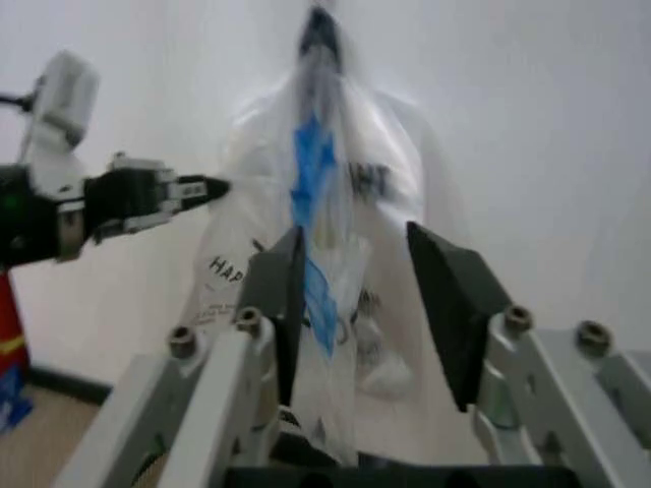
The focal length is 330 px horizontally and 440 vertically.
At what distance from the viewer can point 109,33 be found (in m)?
0.574

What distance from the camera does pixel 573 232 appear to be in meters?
0.445

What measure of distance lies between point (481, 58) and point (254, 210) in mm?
349

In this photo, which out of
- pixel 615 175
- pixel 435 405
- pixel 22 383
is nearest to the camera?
pixel 615 175

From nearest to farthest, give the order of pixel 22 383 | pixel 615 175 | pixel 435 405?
1. pixel 615 175
2. pixel 435 405
3. pixel 22 383

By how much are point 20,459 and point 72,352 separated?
0.581 feet

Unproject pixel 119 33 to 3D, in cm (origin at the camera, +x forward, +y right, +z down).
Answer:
(56.9, -35.0, -27.8)

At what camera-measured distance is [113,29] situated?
0.571 metres

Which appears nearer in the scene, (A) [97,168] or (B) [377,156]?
(B) [377,156]

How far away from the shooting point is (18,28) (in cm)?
62.7

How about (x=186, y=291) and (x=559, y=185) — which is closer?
(x=559, y=185)

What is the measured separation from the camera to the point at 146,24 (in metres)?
0.552

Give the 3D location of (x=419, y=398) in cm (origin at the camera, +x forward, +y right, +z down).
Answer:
(48.6, 14.4, 16.7)

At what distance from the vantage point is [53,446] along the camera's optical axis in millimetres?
719

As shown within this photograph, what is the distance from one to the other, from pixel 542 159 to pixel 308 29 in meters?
0.343

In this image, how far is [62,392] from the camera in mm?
820

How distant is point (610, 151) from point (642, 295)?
15.4 cm

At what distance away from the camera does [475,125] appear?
0.450m

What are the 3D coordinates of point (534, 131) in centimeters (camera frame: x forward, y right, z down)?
(43.3, 28.1, -11.4)

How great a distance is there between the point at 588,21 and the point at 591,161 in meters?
0.126

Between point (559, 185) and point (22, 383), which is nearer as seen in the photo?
point (559, 185)

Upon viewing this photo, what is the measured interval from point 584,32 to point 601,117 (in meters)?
0.082

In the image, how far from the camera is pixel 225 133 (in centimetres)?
55.4
